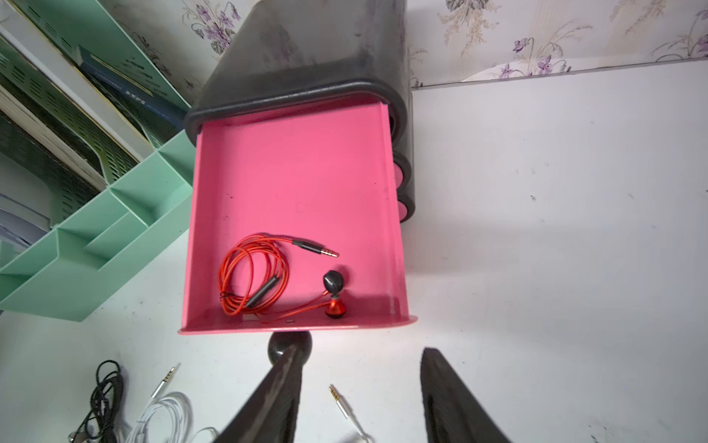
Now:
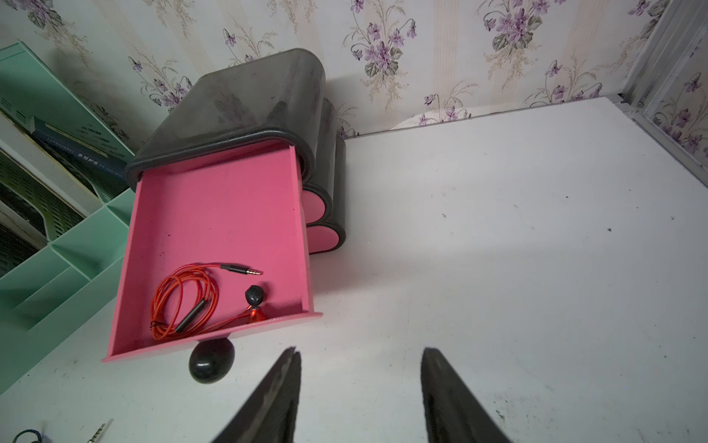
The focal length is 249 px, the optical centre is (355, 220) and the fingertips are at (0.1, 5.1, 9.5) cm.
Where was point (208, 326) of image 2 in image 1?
[280, 306]
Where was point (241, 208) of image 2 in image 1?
[312, 174]
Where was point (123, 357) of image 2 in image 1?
[199, 334]
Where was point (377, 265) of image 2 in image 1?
[448, 248]
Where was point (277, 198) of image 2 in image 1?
[356, 166]
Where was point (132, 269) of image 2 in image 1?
[199, 234]
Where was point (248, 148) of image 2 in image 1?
[323, 102]
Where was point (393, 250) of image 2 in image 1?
[469, 232]
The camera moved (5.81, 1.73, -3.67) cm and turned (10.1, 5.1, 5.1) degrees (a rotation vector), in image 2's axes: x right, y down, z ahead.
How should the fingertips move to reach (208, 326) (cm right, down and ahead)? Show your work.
In image 1: (280, 306)
Lens distortion: small
With the camera's turn undone = (280, 306) rotated by (-10.1, -5.1, -5.1) degrees = (258, 371)
Shift in x = 258 - 208 = 50 px
Pixels from centre = 258 - 355 = -97 px
Depth = (focal length * move right - pixels from centre * move ahead) / shift = (249 * 5.81 - (-97) * (-3.67)) / 50 = (1446.69 - 355.99) / 50 = 1090.7 / 50 = 21.8 cm
Right of the camera: about -13.0 cm
Down from the camera: about 8.7 cm
Offset = (right, down, depth) - fingertips = (-13.0, 8.7, 21.8) - (0.1, 5.1, 9.5) = (-13.1, 3.6, 12.3) cm
Between the fingers? no
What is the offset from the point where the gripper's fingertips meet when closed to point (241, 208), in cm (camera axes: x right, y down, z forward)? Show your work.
In image 1: (312, 174)
Lens distortion: small
With the camera's turn undone = (312, 174) rotated by (-10.1, -5.1, -5.1) degrees = (288, 223)
Shift in x = 288 - 241 = 47 px
Pixels from centre = 288 - 355 = -67 px
Depth = (focal length * move right - pixels from centre * move ahead) / shift = (249 * 5.81 - (-67) * (-3.67)) / 47 = (1446.69 - 245.89) / 47 = 1200.8 / 47 = 25.5 cm
Right of the camera = (x - centre x) * depth / focal length = (241 - 355) * 25.5 / 249 = -11.7 cm
Down from the camera = (y - centre y) * depth / focal length = (208 - 220) * 25.5 / 249 = -1.2 cm
Offset = (right, down, depth) - fingertips = (-11.7, -1.2, 25.5) - (0.1, 5.1, 9.5) = (-11.8, -6.3, 16.0) cm
Between the fingers? no
